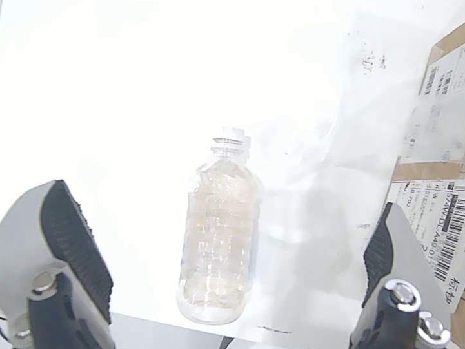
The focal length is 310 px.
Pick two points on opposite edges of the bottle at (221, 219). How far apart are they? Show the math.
True size ~ 19.0 cm
Endpoints: (209, 324), (232, 128)
Size in the image = sqrt((232 - 209)**2 + (324 - 128)**2) = 197 px
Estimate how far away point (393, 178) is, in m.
0.32
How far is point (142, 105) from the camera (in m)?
0.33
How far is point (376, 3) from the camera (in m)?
0.30
